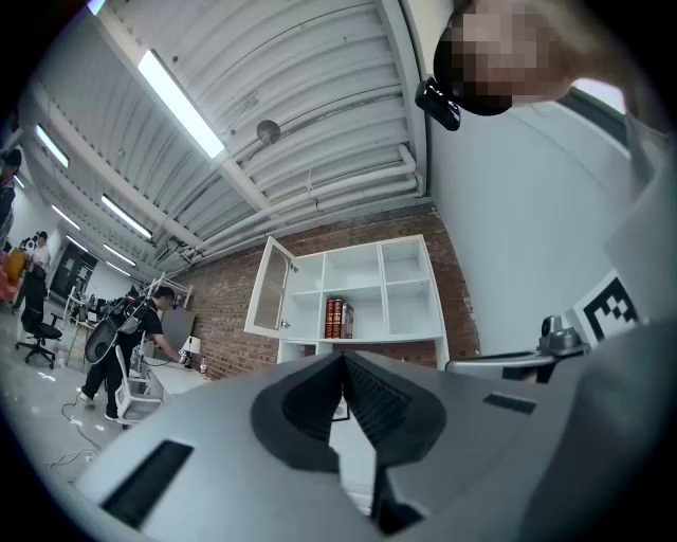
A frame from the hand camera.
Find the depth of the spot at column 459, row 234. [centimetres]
about 102.8 centimetres
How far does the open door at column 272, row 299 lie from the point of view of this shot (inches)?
about 38.8 inches
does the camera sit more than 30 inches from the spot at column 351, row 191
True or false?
true
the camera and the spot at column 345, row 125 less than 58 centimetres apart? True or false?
false
